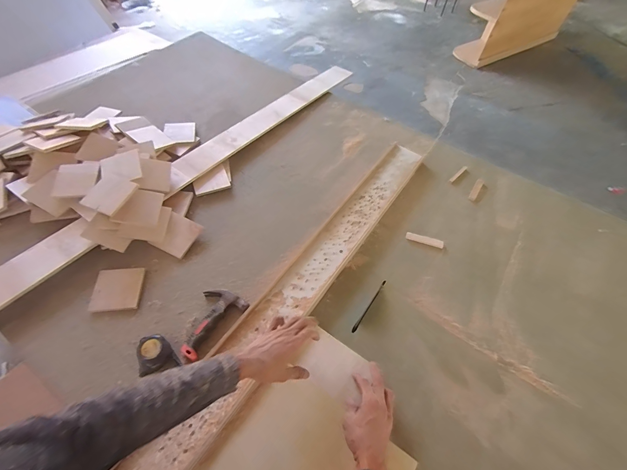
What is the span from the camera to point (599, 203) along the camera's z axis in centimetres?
188.0

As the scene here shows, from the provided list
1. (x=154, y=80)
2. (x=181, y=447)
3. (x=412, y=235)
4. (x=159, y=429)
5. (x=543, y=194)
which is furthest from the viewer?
(x=154, y=80)

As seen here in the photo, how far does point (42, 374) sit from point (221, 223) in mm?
465

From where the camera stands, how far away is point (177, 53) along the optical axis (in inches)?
44.93

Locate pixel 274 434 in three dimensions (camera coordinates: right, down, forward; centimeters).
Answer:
(-7.3, 36.9, 56.3)

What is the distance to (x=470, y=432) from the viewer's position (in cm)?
57.2

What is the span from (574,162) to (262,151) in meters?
2.31

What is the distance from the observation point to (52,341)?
616 millimetres

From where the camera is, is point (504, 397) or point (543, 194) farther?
point (543, 194)

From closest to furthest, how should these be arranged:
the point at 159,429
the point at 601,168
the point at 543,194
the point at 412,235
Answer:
the point at 159,429, the point at 412,235, the point at 543,194, the point at 601,168

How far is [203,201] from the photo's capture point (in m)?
0.85

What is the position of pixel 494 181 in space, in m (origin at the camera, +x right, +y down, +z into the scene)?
(0.571, -0.170, 0.960)

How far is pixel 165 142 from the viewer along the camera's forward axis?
36.30 inches

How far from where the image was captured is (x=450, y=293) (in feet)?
2.40

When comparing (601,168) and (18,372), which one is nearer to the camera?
(18,372)

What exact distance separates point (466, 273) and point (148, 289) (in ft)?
2.52

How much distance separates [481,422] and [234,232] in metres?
0.68

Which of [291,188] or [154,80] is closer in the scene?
[291,188]

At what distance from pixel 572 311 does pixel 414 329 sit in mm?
390

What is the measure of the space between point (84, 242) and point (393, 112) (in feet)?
7.25

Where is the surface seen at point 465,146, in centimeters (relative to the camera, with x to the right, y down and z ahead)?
(106.2, -61.9, 212.5)

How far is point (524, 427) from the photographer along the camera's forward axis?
1.931 ft

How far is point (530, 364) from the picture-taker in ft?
2.14
